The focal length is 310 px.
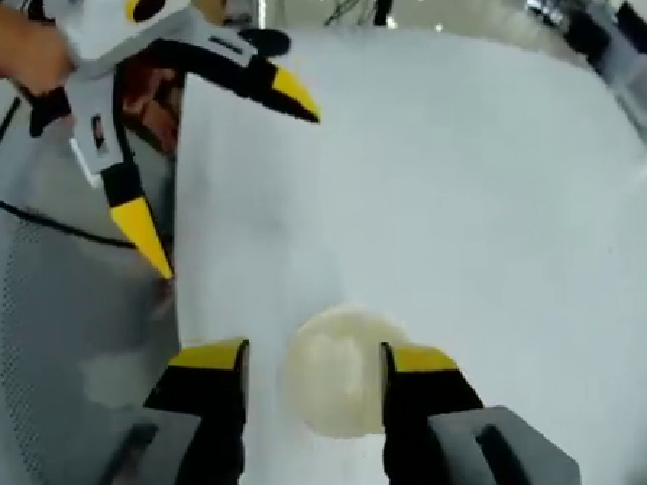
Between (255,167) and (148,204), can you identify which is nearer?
(148,204)

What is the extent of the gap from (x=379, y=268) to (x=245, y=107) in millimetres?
250

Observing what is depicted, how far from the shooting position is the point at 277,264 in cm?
28.1

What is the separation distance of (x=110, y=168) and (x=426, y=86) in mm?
429

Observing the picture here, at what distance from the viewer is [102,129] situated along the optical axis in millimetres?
130

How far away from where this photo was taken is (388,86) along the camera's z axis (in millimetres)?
389

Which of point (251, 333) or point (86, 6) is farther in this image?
point (251, 333)

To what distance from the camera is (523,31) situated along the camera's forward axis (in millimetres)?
2331

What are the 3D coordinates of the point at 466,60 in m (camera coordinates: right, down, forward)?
(0.273, -0.329, 0.451)

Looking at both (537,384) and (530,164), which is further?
(530,164)

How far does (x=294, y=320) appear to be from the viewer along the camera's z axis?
0.866 ft

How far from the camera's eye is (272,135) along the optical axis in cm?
33.4

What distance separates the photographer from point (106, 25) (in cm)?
9.0

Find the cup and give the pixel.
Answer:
[339,395]

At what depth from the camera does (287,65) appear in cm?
38.4

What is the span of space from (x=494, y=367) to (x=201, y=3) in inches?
75.57

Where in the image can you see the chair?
(22, 333)

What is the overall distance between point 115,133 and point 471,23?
10.496 feet

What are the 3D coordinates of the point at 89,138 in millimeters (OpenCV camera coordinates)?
(-128, -53, 123)
